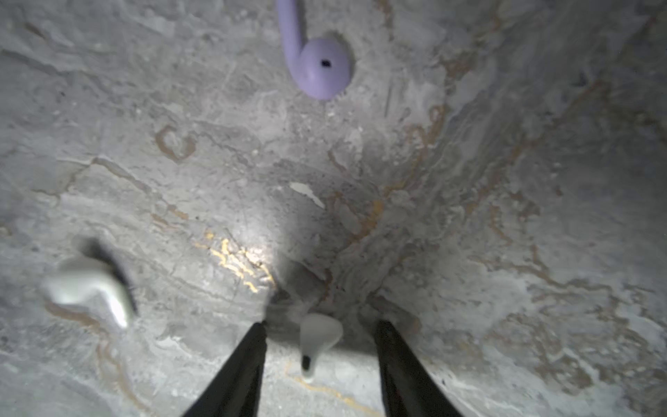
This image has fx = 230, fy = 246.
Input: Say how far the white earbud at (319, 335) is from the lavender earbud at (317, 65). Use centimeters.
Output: It comes to 9.0 cm.
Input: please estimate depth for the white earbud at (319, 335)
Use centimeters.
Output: 9.2 cm or so.
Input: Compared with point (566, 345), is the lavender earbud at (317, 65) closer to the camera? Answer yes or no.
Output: yes
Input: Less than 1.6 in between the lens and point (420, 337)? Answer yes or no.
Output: no
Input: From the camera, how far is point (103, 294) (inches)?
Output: 4.0 in from the camera.
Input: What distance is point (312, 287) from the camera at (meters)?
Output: Roughly 0.095 m.
